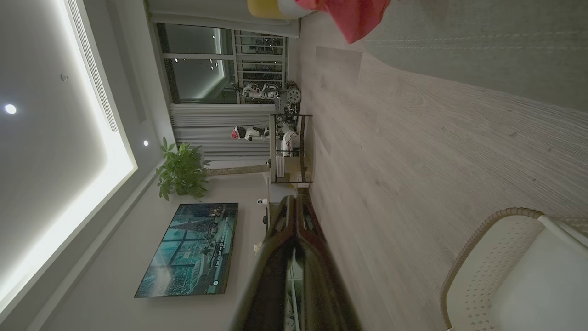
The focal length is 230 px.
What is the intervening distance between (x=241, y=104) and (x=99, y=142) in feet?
6.704

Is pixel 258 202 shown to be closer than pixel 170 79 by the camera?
Yes

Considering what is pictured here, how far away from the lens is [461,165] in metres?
0.574

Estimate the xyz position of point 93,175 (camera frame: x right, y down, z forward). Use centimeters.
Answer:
(-256.4, 12.7, 287.3)

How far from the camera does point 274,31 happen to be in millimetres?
3063

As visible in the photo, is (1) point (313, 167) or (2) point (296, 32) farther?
(2) point (296, 32)

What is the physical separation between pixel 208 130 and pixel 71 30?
1.978m

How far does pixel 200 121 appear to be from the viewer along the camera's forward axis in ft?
12.365

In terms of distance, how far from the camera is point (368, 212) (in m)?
1.149

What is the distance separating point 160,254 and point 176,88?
9.263ft

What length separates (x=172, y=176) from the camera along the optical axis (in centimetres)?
317.8

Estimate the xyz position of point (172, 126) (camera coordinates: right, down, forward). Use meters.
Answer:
(-2.063, -0.665, 3.873)

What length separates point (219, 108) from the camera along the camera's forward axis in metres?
3.713

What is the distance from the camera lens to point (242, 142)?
3.842 m

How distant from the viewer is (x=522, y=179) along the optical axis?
42.9 centimetres

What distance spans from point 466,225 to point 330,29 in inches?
62.98

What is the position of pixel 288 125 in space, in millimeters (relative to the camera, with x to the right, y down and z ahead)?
(-75, -633, 3627)

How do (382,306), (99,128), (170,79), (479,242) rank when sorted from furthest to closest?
1. (170,79)
2. (99,128)
3. (382,306)
4. (479,242)

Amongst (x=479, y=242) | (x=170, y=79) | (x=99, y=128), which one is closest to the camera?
(x=479, y=242)

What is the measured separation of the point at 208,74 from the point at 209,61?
0.207 m

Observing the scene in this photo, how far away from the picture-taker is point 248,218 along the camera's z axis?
8.736 ft

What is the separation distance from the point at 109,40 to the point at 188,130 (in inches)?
61.92

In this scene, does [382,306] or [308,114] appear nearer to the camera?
[382,306]
